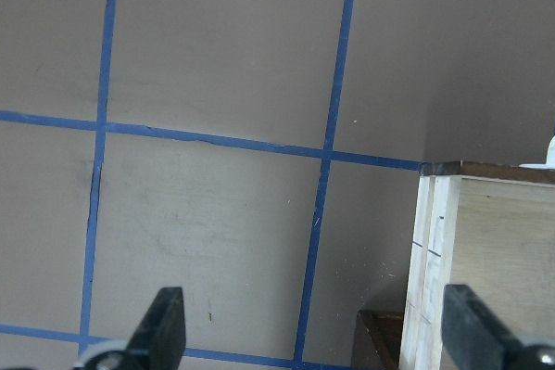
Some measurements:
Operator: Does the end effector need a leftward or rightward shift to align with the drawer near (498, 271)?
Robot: right
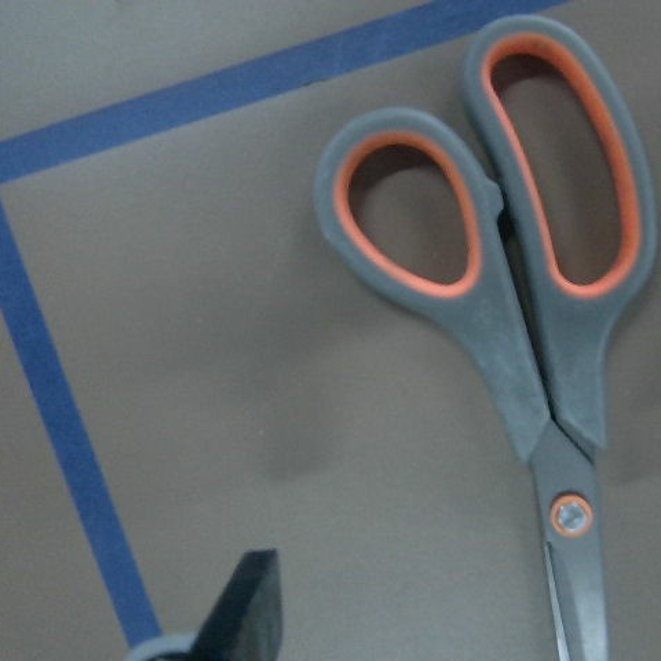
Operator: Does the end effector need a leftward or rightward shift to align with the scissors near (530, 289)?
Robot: right
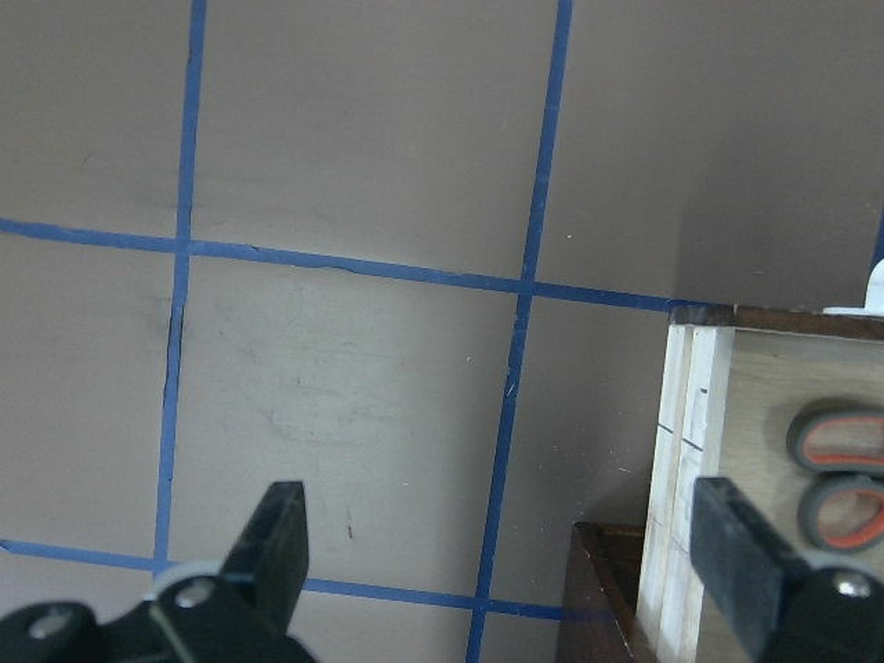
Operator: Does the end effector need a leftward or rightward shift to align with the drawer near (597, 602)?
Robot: right
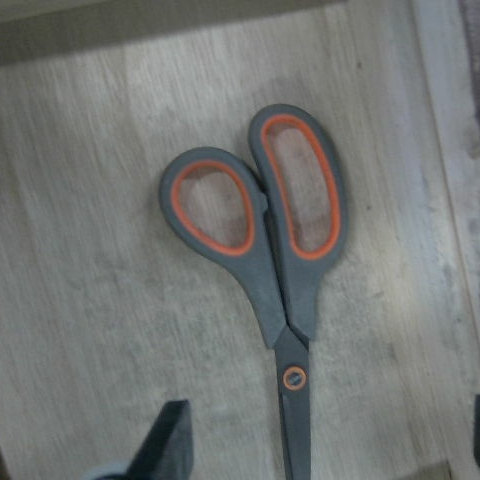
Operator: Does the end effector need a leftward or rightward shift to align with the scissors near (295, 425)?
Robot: left
